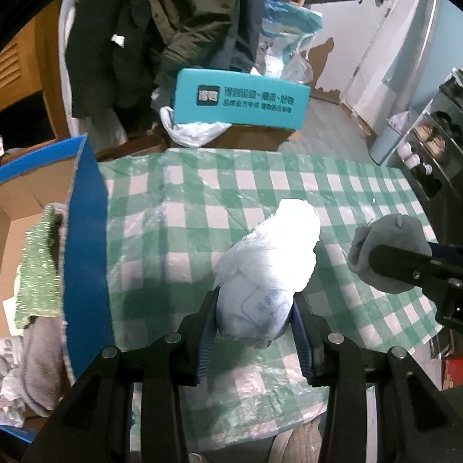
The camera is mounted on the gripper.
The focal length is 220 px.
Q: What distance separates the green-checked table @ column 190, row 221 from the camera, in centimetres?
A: The green-checked table @ column 190, row 221 sits about 26.4 cm away.
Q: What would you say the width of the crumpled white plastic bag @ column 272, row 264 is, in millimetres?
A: 46 mm wide.
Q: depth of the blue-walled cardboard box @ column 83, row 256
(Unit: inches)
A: I'd say 5.9 in.
